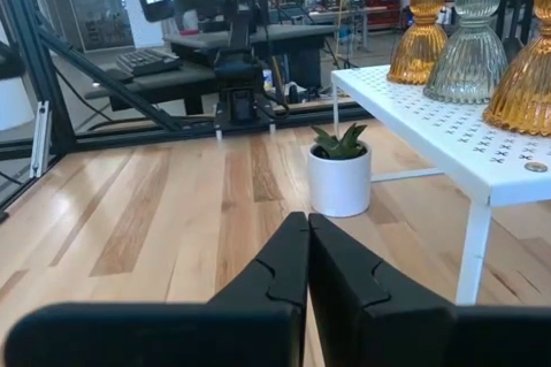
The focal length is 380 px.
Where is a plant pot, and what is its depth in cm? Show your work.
Pixel: (338, 178)
Endpoints: (308, 179), (370, 179)
Span in pixels = 370 - 308 = 62 px
Physical span ≈ 7.2 cm
Depth = focal length * physical span / span in pixels = 380 * 7.2 / 62 = 44.1 cm
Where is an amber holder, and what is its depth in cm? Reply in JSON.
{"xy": [421, 46], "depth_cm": 37.0}
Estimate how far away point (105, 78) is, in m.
0.693
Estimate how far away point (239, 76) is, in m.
0.721
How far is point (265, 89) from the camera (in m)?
0.795
